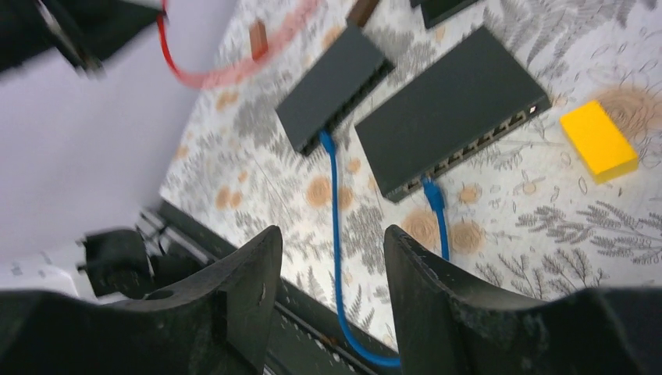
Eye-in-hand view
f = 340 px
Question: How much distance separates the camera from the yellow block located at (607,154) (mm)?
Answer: 219 mm

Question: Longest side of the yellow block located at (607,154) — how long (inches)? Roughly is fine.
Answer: 2 in

